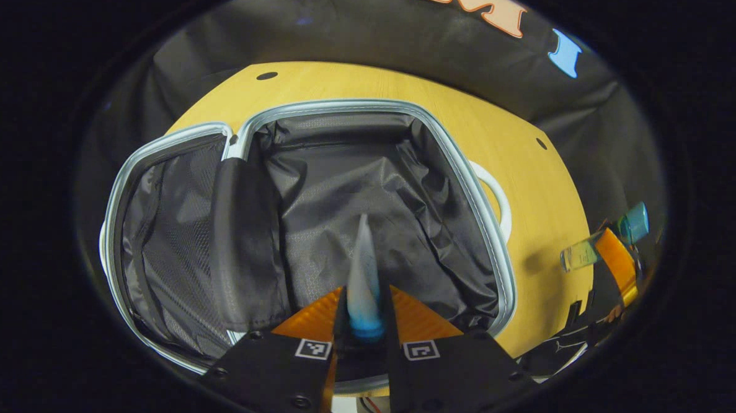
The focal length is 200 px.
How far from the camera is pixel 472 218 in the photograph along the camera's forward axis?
0.176 m

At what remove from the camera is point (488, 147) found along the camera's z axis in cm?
34.3

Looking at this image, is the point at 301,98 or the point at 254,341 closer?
the point at 254,341

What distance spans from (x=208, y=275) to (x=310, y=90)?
39.9 centimetres

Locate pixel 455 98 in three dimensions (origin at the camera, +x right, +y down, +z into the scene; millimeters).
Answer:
(236, -336, 426)

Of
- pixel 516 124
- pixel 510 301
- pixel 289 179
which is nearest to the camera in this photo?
pixel 510 301

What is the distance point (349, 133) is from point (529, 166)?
434 millimetres

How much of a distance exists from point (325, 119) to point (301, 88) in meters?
0.229

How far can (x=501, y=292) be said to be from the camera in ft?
0.446

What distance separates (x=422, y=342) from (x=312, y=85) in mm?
477

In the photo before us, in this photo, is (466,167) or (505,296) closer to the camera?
(505,296)

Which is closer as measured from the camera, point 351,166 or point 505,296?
point 505,296

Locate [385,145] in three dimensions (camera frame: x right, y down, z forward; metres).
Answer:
(0.024, -0.092, 0.251)

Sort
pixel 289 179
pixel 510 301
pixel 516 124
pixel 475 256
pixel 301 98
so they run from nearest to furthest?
pixel 510 301 < pixel 475 256 < pixel 289 179 < pixel 301 98 < pixel 516 124

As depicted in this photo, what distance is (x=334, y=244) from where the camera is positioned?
18.5cm

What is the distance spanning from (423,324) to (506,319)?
0.376 ft

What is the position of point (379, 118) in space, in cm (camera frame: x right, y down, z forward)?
(1.3, -12.1, 21.9)

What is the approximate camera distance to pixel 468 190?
182mm

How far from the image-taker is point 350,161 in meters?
0.228

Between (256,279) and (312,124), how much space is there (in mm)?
187

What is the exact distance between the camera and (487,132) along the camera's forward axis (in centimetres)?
37.2

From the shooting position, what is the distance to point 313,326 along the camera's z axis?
0.081 m

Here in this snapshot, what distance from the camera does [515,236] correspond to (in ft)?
0.827
